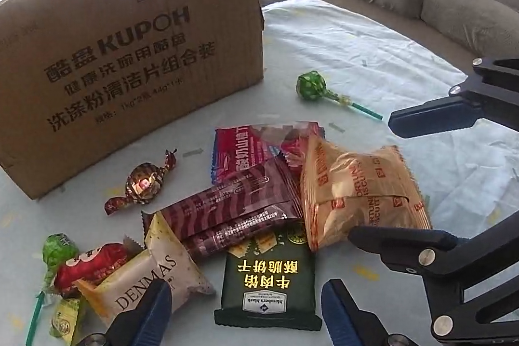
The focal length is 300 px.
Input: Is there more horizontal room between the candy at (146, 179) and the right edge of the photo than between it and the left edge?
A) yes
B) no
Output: A
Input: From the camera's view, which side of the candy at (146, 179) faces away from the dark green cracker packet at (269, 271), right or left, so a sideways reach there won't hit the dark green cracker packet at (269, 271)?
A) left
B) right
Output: A
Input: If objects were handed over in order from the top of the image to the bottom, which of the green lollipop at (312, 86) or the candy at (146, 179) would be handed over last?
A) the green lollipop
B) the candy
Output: B
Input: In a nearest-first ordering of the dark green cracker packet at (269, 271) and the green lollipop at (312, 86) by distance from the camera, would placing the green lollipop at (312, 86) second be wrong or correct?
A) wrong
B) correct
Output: B
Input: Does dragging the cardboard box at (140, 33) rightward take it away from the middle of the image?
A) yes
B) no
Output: B
